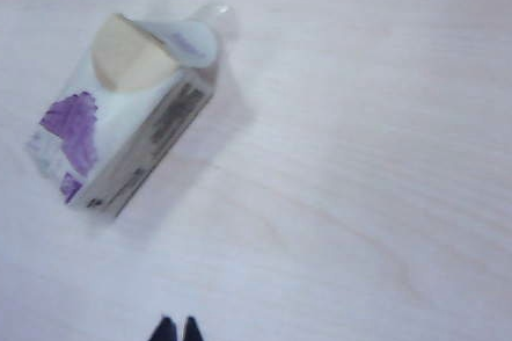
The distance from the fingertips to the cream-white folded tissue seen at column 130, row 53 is 14.3 cm.
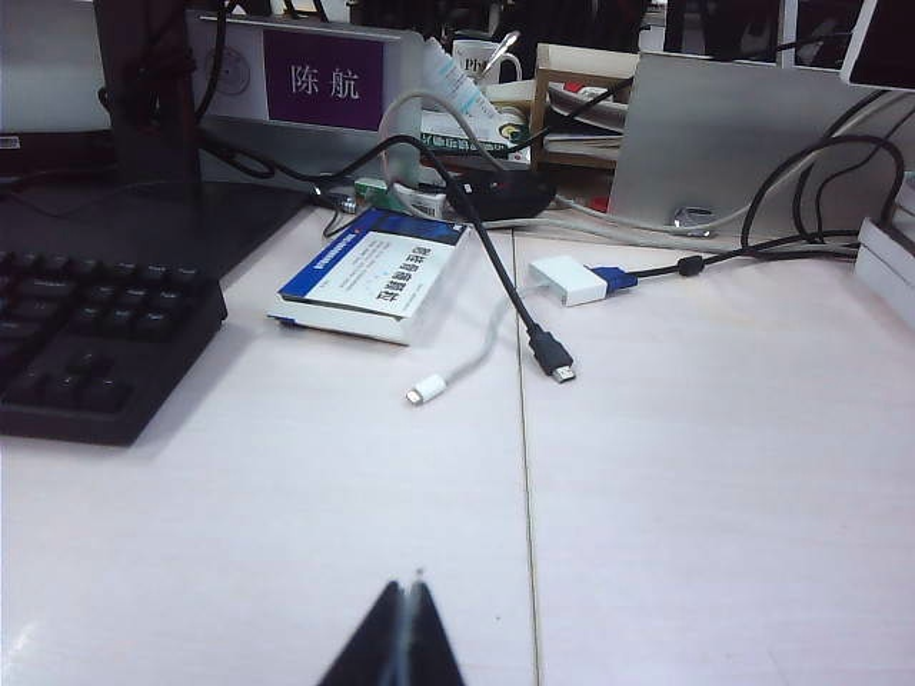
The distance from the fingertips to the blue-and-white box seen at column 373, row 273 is 39.4 cm.
